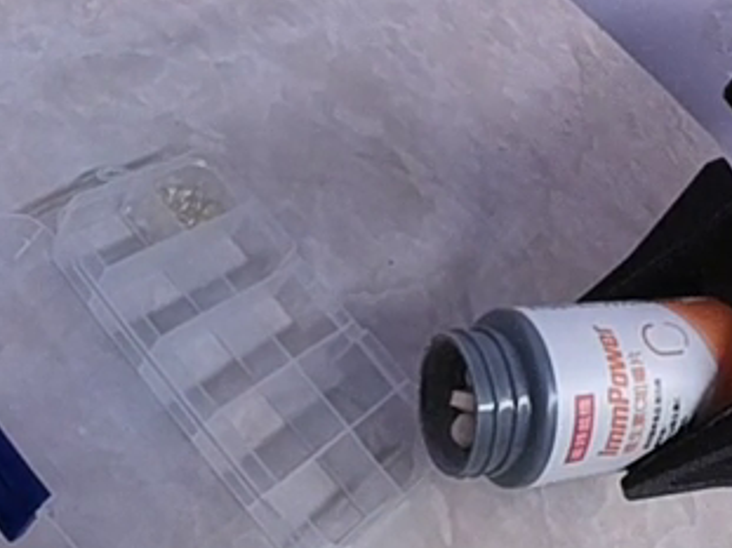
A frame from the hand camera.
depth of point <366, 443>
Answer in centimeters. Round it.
Around 26 cm.

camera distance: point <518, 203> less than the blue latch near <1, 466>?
No.

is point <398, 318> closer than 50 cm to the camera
Yes.

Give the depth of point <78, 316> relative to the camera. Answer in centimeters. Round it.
Around 23 cm.

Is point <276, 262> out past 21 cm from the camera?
Yes.

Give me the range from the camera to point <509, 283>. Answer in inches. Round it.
Around 14 in.

